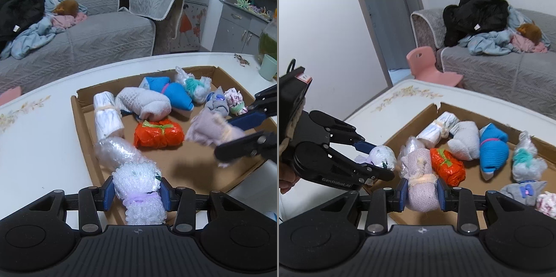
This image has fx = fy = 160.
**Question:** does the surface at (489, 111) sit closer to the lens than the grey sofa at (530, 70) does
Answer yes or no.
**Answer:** Yes.

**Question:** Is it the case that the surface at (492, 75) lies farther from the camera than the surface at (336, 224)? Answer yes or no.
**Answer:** Yes.

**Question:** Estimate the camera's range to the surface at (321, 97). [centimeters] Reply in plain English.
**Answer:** Roughly 82.0 cm.

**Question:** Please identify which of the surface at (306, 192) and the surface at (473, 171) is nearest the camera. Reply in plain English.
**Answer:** That's the surface at (473, 171).

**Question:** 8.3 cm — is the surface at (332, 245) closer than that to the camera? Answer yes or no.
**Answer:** Yes.

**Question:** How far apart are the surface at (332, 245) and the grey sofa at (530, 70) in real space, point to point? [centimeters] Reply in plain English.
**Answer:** Just about 81.8 cm.

